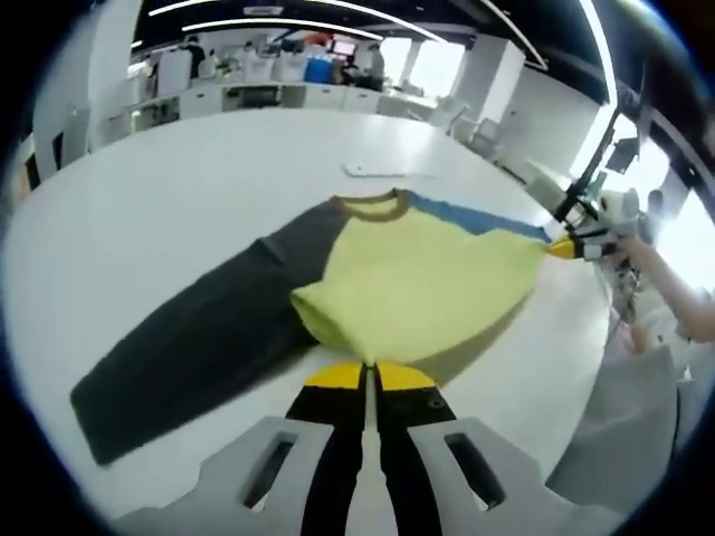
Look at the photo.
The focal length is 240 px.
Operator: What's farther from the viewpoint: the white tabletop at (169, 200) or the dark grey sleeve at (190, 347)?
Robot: white tabletop
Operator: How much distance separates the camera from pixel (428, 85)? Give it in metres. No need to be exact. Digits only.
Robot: 4.32
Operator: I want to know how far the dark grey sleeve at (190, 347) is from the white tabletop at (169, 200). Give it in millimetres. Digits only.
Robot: 269
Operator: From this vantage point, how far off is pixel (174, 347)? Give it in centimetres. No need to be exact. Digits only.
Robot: 15
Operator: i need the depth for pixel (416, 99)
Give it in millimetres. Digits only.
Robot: 2695
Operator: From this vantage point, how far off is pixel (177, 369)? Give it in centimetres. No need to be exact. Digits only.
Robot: 14
